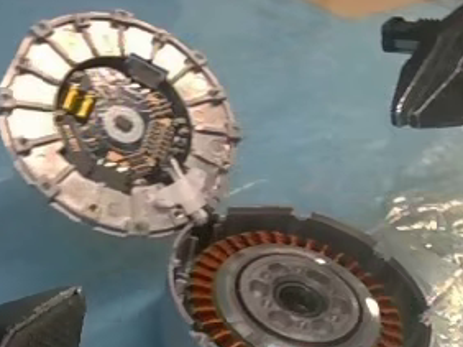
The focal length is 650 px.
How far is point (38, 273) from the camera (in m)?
0.256
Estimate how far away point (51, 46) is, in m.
0.237
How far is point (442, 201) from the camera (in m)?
0.371
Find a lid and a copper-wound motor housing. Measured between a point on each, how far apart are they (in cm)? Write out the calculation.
Lid: pixel (115, 119), depth ≈ 24.2 cm
Copper-wound motor housing: pixel (297, 329), depth ≈ 21.8 cm
Gap across the image ≈ 10.1 cm
Depth gap = 24.2 - 21.8 = 2.4 cm
Straight-line distance = √(gap across the image² + depth gap²) = √(10.1² + 2.4²) = 10.4 cm
